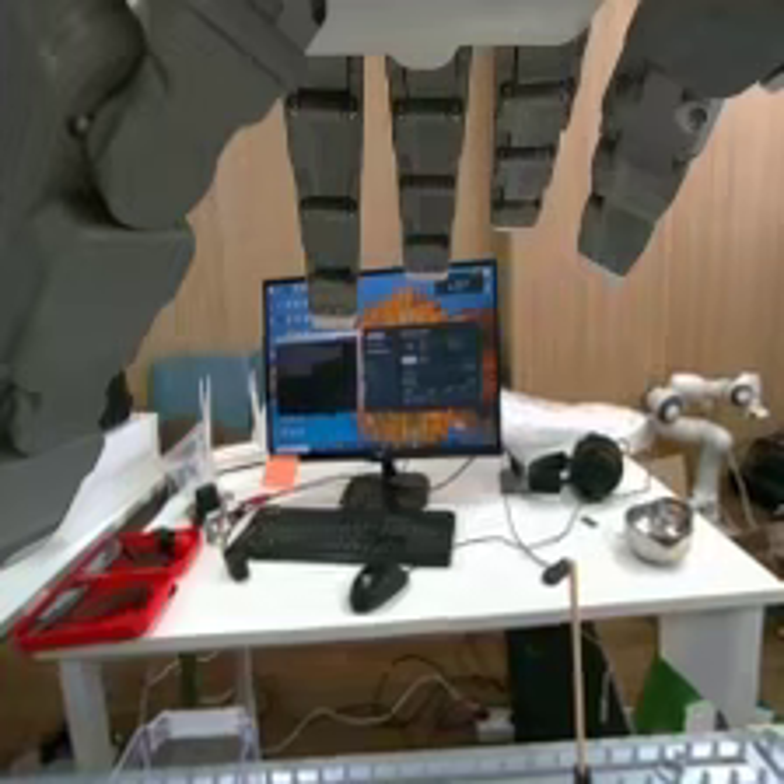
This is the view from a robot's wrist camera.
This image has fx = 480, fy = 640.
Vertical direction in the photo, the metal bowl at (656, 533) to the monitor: up.
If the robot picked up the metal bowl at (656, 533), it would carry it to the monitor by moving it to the left in the frame.
